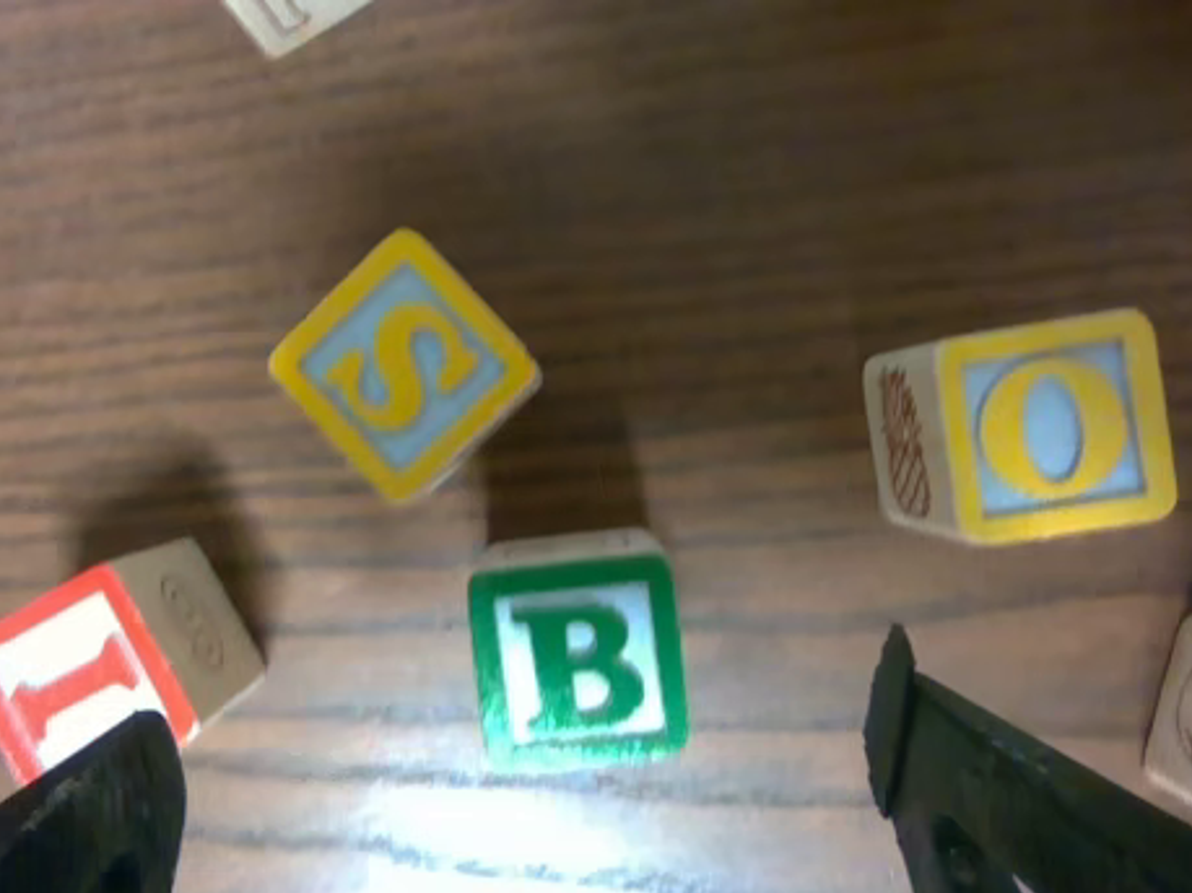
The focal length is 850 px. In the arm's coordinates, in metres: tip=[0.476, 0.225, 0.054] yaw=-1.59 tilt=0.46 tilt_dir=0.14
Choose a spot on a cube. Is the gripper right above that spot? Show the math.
Cube: at (575, 626)
Spot straight below the gripper: (520, 710)
Error right in the picture ≈ 0.008 m
Error up in the picture ≈ 0.013 m
Picture right, in the arm's axes = (cos(yaw), sin(yaw)) = (cos(-1.59), sin(-1.59)) = (-0.019, -1.000)
Picture up, in the arm's axes = (-sin(yaw), cos(yaw)) = (1.000, -0.019)
Move = error right * picture right + error up * picture up = 0.008 * (-0.019, -1.000) + 0.013 * (1.000, -0.019) = (0.013, -0.008) m
Goal = tip + move = (0.476, 0.225) + (0.013, -0.008) = (0.489, 0.217) m
Length of the move = sqrt(0.013^2 + (-0.008)^2) = 0.015 m
Lined up (within 0.02 m)? 0.015 < 0.02, so yes
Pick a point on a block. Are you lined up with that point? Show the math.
Block: at (401, 364)
Spot straight below the gripper: (520, 710)
Error right in the picture ≈ -0.018 m
Error up in the picture ≈ 0.050 m
Picture right, in the arm's axes = (cos(yaw), sin(yaw)) = (cos(-1.59), sin(-1.59)) = (-0.019, -1.000)
Picture up, in the arm's axes = (-sin(yaw), cos(yaw)) = (1.000, -0.019)
Move = error right * picture right + error up * picture up = -0.018 * (-0.019, -1.000) + 0.050 * (1.000, -0.019) = (0.050, 0.017) m
Goal = tip + move = (0.476, 0.225) + (0.050, 0.017) = (0.526, 0.242) m
Length of the move = sqrt(0.050^2 + 0.017^2) = 0.053 m
Lined up (within 0.02 m)? 0.053 >= 0.02, so no
